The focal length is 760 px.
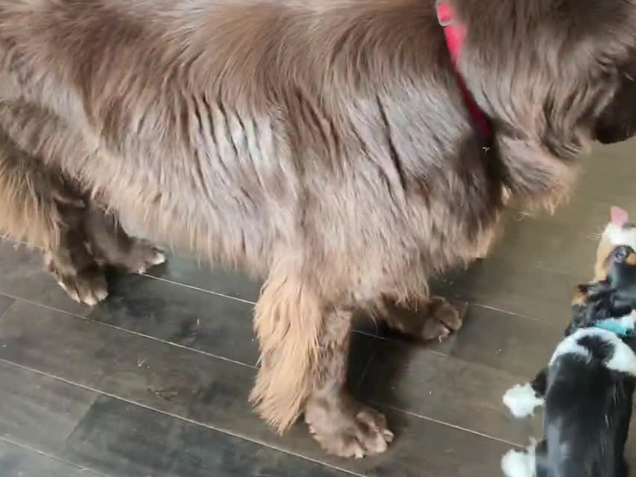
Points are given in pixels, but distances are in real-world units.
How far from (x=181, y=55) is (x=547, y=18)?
52 centimetres

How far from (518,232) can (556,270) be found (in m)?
0.14

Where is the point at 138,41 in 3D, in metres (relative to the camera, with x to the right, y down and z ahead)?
(-0.27, -0.29, 1.15)

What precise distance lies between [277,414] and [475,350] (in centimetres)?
43

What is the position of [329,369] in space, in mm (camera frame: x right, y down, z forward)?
(22, 237, 1385)

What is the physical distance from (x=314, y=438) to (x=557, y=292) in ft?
2.02

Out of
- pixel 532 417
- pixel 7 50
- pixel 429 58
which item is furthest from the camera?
pixel 532 417

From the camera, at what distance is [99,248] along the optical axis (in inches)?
69.8

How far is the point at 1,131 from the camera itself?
1.36 m

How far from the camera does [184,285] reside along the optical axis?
5.87ft

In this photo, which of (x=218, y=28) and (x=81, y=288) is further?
(x=81, y=288)

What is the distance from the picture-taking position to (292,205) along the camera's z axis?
1.14m

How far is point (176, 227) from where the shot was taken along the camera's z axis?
1.31 m

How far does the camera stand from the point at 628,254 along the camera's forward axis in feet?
4.09

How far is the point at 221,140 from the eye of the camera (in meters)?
1.13

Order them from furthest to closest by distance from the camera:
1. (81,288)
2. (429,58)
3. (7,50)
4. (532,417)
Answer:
(81,288) > (532,417) > (7,50) > (429,58)

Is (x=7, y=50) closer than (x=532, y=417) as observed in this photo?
Yes

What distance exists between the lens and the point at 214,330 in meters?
1.69

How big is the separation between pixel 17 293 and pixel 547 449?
1.25 metres

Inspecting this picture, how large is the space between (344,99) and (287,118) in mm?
89

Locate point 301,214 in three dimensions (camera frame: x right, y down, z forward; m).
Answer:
(-0.02, -0.04, 1.15)

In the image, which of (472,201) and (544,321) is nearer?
(472,201)

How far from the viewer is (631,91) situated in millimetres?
1016
